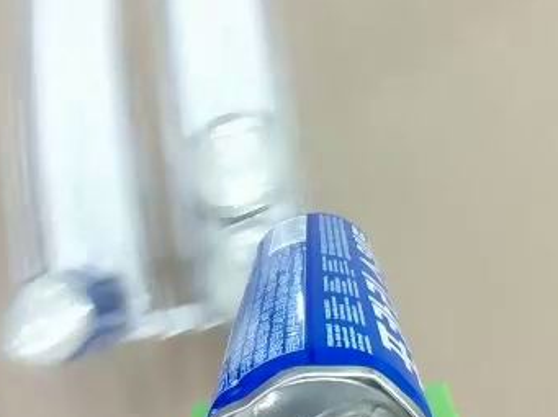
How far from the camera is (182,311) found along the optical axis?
0.436m

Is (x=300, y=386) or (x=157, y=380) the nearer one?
(x=300, y=386)

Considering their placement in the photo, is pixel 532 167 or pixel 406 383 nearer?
pixel 406 383

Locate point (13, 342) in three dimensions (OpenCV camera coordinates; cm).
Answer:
(-14.6, 7.1, 29.6)

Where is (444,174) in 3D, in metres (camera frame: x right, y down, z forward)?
(0.133, -0.029, 0.465)

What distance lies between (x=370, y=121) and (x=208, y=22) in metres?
0.155

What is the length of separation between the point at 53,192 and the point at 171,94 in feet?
0.395

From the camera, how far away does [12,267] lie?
0.436 meters

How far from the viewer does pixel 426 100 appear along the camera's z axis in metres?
0.472

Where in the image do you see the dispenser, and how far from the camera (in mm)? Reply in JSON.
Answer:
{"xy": [125, 116], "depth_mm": 455}

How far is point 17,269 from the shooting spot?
436mm

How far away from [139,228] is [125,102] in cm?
10.2

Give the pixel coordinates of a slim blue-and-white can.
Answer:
[316,304]

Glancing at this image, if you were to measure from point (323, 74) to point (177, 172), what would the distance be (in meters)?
0.140

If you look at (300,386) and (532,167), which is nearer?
(300,386)

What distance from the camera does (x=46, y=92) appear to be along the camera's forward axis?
1.486ft

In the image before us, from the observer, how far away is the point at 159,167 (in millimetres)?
451

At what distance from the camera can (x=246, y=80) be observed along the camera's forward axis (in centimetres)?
46.2

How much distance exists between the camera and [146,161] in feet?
1.482
